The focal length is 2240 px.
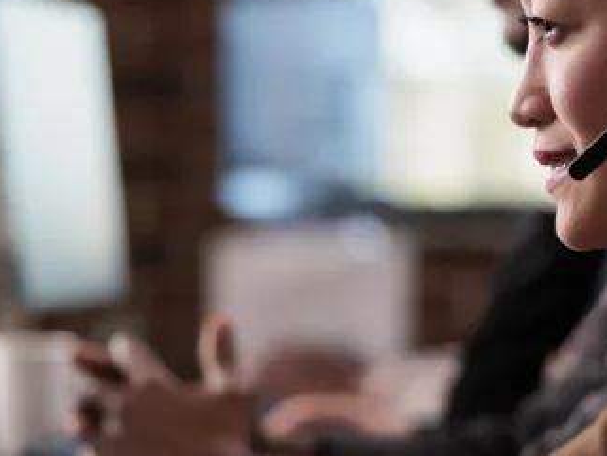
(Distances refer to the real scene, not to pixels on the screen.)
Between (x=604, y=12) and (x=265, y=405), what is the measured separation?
181 cm

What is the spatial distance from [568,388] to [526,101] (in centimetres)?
78

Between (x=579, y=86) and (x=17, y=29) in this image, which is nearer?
(x=579, y=86)

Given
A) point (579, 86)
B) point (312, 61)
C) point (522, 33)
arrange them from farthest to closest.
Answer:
point (312, 61) > point (522, 33) > point (579, 86)

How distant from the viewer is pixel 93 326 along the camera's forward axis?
4.84 m

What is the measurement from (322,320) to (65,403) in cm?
180

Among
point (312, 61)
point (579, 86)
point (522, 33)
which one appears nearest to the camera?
point (579, 86)

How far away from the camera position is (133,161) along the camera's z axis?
16.2 feet

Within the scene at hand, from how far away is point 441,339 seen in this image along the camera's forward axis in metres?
4.90

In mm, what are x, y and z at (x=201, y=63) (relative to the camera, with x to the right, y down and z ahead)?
(-225, -363, 4938)

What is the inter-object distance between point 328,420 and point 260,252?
70.2 inches

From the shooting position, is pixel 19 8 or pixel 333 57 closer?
pixel 19 8

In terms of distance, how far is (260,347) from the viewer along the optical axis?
409 centimetres

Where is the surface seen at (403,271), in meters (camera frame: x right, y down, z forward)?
(0.20, 0.09, 4.49)

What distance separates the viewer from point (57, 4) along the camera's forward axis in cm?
274

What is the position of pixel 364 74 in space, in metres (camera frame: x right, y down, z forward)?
(0.13, -0.33, 4.83)

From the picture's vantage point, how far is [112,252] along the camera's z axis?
296 cm

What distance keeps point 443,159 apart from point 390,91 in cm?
19

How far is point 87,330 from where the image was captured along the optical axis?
4877 mm

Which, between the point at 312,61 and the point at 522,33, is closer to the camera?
the point at 522,33

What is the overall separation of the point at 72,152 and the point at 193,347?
2.27 metres

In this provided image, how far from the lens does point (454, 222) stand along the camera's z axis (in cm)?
492

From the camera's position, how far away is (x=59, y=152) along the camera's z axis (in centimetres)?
266
